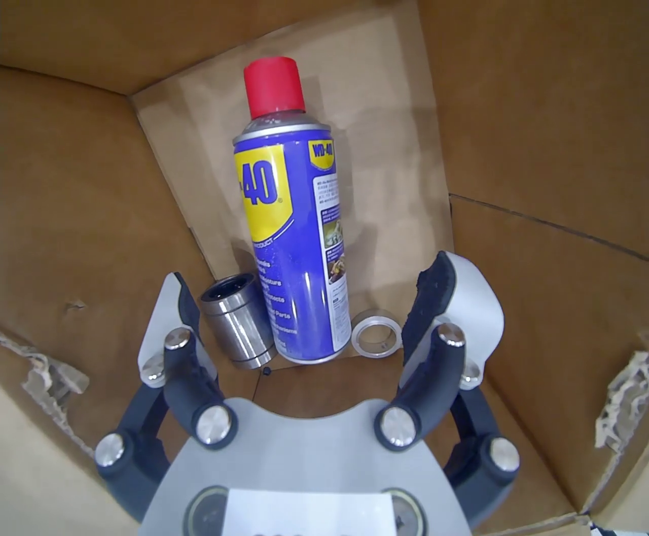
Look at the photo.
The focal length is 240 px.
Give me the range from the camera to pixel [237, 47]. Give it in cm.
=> Approx. 15.8 centimeters
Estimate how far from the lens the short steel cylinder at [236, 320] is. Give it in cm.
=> Approx. 19.0 centimeters
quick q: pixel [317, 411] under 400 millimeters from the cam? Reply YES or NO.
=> YES
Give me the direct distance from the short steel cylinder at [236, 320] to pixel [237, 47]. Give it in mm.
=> Approx. 196 millimeters
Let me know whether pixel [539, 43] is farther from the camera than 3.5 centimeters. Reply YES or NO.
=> YES
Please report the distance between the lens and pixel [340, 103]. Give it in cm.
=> Approx. 17.0 centimeters
